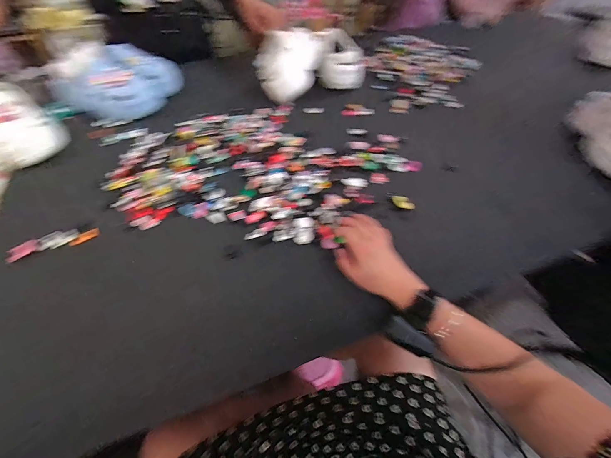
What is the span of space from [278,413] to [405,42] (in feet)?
3.893

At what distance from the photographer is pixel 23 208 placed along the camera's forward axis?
55.1cm

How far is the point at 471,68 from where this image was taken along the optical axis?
830 mm

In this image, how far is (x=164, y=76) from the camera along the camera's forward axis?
70.4cm

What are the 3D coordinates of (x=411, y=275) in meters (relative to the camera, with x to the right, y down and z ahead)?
(0.168, 0.074, 0.428)

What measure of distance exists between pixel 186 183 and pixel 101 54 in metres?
0.464

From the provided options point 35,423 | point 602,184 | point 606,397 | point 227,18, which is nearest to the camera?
point 35,423

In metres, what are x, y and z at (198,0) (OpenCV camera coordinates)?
(-0.325, -0.696, 0.818)

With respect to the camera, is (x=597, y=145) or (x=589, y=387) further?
(x=589, y=387)

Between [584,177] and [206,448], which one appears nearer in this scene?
[206,448]

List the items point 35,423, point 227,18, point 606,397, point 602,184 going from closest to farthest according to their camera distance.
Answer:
1. point 35,423
2. point 602,184
3. point 606,397
4. point 227,18

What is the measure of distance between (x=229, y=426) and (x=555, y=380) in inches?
20.39

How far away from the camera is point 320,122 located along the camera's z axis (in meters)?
0.882

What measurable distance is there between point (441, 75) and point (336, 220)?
2.231ft

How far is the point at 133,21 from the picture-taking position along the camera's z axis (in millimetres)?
807

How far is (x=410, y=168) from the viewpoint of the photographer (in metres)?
0.597

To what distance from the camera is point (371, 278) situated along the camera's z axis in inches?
16.62

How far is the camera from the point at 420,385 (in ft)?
1.678

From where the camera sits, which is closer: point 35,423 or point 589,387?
point 35,423

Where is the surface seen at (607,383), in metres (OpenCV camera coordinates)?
(0.772, 0.395, 0.690)

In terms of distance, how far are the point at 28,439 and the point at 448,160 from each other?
109.6cm

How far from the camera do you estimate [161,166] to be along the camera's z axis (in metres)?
0.572

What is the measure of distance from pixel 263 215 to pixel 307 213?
0.276 feet
